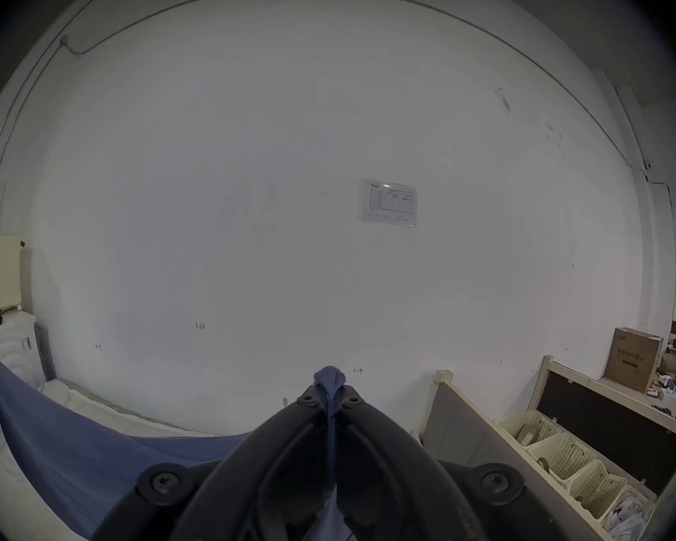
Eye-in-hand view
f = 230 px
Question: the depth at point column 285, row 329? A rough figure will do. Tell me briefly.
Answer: Close to 79 centimetres.

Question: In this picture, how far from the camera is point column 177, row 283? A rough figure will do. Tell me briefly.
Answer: Approximately 73 centimetres.

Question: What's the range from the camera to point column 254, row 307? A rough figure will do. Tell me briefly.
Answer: Roughly 78 centimetres.

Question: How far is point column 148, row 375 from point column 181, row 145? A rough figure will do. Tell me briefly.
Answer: Estimated: 96 centimetres.

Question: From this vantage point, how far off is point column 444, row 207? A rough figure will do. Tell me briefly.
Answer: About 86 centimetres from the camera.

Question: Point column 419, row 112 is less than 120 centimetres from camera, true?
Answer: Yes

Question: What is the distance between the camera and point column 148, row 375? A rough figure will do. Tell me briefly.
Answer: About 71 centimetres.

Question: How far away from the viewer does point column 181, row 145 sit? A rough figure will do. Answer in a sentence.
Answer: Its depth is about 71 centimetres.

